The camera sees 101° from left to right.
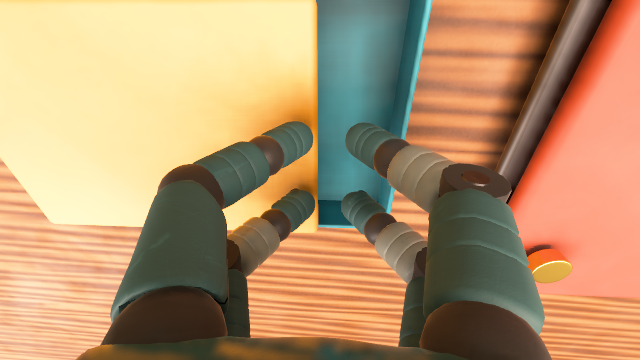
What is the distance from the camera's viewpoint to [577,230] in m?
0.17

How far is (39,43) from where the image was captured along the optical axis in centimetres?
10.7

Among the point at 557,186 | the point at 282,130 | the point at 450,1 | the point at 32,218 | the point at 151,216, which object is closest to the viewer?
the point at 151,216

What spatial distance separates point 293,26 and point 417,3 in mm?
56

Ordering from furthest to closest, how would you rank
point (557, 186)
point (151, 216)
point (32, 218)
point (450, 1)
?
point (32, 218), point (557, 186), point (450, 1), point (151, 216)

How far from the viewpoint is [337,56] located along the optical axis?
0.14 meters

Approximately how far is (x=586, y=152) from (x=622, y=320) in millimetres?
280

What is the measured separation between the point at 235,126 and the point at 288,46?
0.04 metres

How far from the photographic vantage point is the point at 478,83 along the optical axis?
0.504 feet

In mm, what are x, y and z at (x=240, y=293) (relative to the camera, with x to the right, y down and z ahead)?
(-27, 38, 89)

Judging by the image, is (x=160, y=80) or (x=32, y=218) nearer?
(x=160, y=80)

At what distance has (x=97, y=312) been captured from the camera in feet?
1.07

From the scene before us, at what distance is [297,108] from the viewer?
11.7 cm

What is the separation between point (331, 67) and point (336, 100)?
0.71 inches

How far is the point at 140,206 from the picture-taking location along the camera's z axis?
0.509ft

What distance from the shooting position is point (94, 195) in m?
0.15

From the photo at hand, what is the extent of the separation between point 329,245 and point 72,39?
0.675 feet

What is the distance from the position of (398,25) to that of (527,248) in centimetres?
17.1

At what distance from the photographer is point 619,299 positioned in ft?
0.85

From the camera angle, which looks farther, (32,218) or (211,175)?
(32,218)

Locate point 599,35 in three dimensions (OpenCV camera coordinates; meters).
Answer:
(0.125, -0.064, 0.117)

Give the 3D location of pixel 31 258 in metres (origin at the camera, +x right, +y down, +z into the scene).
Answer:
(-0.296, 0.081, 0.270)

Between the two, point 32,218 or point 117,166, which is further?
point 32,218
